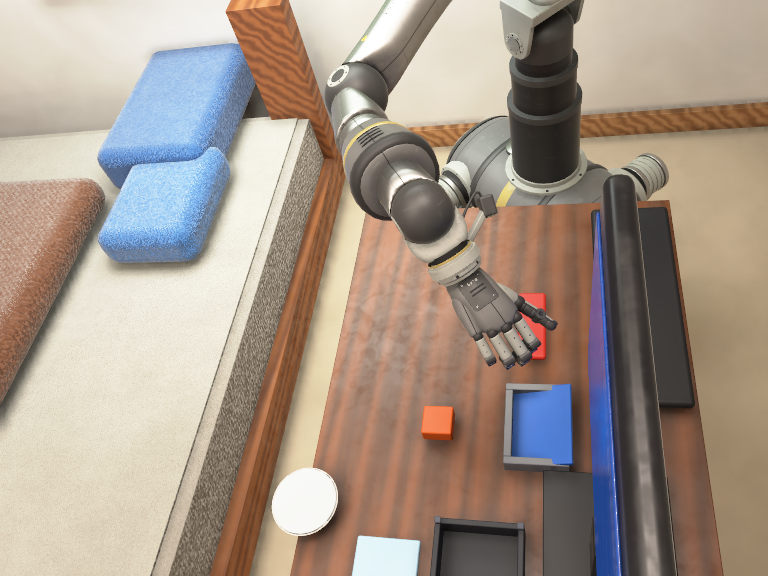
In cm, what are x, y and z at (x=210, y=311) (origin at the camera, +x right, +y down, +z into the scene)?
(-49.2, 6.7, 190.1)

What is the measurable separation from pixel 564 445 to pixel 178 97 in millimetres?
1815

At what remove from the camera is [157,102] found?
228.4 cm

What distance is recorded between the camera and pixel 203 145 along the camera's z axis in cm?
212.7

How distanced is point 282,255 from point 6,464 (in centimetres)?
94.1

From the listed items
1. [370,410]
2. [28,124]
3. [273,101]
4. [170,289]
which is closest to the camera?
[370,410]

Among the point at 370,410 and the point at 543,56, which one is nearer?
the point at 370,410

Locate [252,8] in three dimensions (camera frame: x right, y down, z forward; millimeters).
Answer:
(-398, -846, 2029)

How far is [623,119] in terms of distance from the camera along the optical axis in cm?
241.6

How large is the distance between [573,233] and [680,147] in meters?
1.33

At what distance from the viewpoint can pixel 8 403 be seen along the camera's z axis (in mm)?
1853

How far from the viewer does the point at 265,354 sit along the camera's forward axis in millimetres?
1979

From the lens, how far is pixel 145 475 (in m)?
1.63

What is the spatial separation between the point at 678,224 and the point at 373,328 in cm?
136.5

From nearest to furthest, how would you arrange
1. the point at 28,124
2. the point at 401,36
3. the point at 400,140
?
the point at 400,140
the point at 401,36
the point at 28,124

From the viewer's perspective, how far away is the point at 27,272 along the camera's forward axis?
77.42 inches

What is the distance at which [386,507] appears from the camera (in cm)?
106.5

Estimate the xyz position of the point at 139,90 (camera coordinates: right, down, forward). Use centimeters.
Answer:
(-85.9, -69.4, 235.4)

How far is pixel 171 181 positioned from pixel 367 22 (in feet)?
2.80

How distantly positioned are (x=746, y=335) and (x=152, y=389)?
1.66m

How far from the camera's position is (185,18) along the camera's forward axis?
7.739 feet

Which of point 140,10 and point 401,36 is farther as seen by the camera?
point 140,10

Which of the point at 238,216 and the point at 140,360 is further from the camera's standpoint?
the point at 238,216
